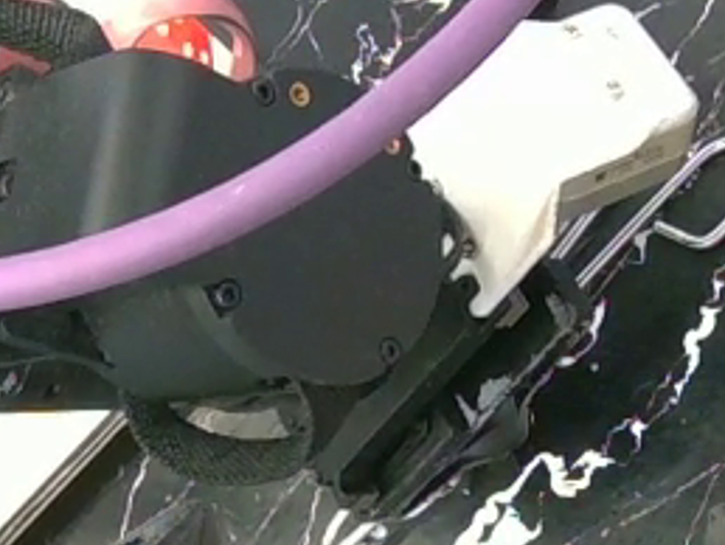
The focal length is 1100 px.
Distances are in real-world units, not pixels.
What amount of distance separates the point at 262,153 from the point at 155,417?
3.10 inches

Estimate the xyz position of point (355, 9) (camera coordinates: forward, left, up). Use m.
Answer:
(0.500, 0.002, 0.114)

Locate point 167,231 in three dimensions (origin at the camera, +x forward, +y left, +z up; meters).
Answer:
(0.161, 0.027, 0.005)

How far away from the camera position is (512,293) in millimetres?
281

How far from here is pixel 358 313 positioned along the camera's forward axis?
0.196 meters

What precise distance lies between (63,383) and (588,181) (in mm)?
123

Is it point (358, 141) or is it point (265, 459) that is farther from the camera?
point (265, 459)

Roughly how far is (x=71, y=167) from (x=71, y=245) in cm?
2.4

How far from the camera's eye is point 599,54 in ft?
0.831

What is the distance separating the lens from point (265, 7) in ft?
1.713

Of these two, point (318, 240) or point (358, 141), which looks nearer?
point (358, 141)

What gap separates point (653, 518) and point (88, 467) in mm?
242

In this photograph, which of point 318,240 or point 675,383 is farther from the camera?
point 675,383

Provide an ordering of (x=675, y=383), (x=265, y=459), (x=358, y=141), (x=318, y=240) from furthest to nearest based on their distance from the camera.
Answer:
1. (x=675, y=383)
2. (x=265, y=459)
3. (x=318, y=240)
4. (x=358, y=141)

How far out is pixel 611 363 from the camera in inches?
15.57

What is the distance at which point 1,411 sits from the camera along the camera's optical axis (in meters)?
0.244

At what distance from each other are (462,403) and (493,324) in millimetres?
38

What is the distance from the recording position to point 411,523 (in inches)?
16.02

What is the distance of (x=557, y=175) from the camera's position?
24.6 centimetres

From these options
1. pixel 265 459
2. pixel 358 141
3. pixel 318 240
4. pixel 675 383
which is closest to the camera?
pixel 358 141

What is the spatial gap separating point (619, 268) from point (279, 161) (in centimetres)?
26.7

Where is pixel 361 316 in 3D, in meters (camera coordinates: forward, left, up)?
(0.196, 0.000, -0.008)

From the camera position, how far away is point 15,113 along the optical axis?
208mm
